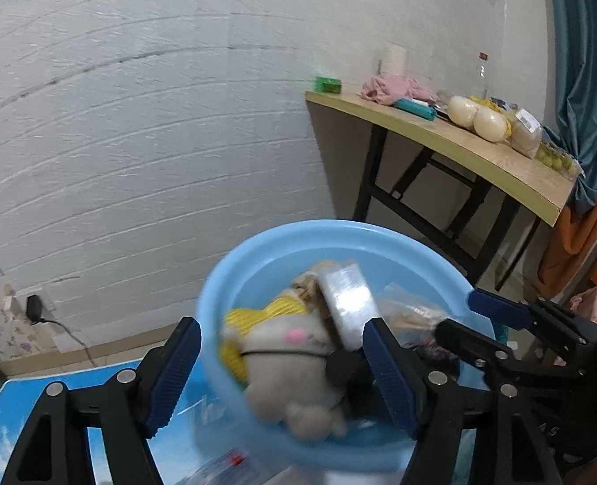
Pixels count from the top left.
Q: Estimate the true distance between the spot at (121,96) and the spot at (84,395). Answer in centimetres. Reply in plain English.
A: In the real scene, the spot at (121,96) and the spot at (84,395) are separated by 55.0 centimetres, point to point.
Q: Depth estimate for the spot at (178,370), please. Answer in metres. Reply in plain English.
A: Measured from the camera, the spot at (178,370) is 0.081 metres away.
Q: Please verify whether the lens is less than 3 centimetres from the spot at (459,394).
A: No
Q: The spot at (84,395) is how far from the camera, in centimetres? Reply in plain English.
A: Along the camera's viewing axis, the spot at (84,395) is 5.6 centimetres out.
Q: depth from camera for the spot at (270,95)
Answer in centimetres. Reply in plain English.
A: Measured from the camera, the spot at (270,95) is 55.6 centimetres away.
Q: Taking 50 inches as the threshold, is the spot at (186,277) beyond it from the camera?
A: No
